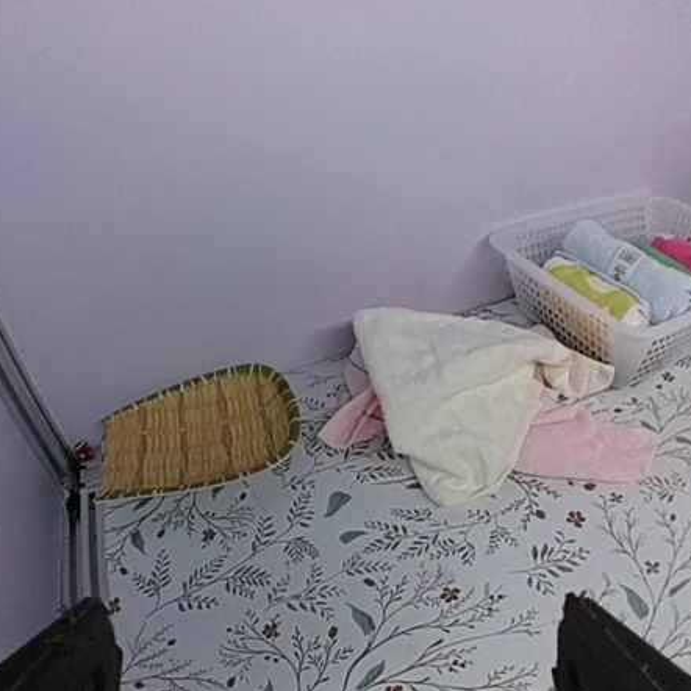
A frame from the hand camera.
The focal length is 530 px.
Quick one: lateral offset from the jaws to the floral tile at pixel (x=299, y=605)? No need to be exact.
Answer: That's 3 centimeters to the left.
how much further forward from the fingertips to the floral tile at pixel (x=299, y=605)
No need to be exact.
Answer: 20 centimeters in the pointing direction.
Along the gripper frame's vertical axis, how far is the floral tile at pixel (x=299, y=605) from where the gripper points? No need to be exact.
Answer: You'd move 25 centimeters down.
